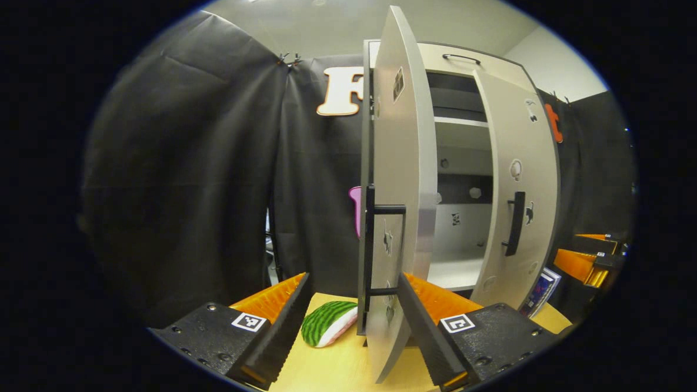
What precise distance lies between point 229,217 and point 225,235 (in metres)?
0.067

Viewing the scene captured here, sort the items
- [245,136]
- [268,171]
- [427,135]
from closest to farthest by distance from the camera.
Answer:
1. [427,135]
2. [245,136]
3. [268,171]

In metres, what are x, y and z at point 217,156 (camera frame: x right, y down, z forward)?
(-0.381, -0.129, 0.440)

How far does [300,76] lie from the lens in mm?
724

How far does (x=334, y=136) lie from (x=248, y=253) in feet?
1.950

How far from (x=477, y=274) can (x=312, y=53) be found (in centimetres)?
130.5

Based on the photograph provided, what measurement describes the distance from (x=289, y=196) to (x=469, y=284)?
0.703 meters

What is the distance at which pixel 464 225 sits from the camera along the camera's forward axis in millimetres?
581

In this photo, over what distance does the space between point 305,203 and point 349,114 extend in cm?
44.2

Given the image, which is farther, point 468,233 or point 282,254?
point 282,254

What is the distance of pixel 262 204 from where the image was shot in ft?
2.141

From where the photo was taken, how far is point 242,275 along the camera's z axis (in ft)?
1.715

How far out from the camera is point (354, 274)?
2.412ft

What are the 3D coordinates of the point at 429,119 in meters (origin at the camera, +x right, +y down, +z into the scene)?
(0.061, -0.066, 0.122)

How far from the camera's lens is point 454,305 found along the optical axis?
0.076 metres

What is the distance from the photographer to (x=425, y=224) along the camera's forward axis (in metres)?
0.125

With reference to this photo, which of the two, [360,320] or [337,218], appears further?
[337,218]

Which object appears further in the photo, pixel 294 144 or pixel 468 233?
pixel 294 144

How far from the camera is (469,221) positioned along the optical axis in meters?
0.577

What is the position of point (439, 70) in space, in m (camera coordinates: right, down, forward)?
(0.234, -0.377, 0.344)

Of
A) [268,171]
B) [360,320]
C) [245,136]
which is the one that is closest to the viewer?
[360,320]

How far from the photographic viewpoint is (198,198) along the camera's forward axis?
38.5 cm

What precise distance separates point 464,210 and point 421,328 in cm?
63.7
